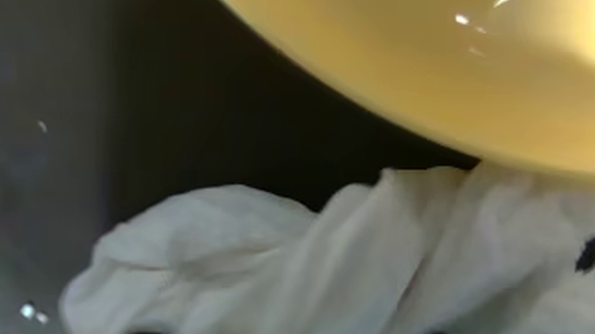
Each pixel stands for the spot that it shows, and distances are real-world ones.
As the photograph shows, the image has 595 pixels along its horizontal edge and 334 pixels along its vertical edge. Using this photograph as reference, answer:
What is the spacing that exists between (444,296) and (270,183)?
0.119 feet

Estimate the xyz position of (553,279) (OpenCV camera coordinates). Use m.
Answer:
(0.038, 0.017, 0.090)

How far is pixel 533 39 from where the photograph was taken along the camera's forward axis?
96 mm

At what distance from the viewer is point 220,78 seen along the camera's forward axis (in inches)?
4.14

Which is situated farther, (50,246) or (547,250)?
(50,246)

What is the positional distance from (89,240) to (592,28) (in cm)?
9.4

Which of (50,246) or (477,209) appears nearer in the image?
(477,209)

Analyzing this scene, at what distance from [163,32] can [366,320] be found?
5.9 centimetres

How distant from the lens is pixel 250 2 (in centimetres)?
8.1

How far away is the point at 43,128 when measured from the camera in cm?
10.7

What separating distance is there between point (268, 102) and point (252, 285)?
33 mm

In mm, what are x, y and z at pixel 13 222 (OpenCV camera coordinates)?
(-52, 10, 110)

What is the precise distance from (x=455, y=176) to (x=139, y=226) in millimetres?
52

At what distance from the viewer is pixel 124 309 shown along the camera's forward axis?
93 mm

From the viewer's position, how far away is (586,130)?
0.09 metres

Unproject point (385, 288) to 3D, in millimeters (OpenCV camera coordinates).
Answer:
(13, 18, 89)

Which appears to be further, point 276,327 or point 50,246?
point 50,246

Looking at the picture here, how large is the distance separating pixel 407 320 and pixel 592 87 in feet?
0.15

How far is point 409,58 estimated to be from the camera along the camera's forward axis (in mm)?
90

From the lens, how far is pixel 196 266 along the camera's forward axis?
9.5 cm

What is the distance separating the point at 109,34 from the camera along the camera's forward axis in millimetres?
104
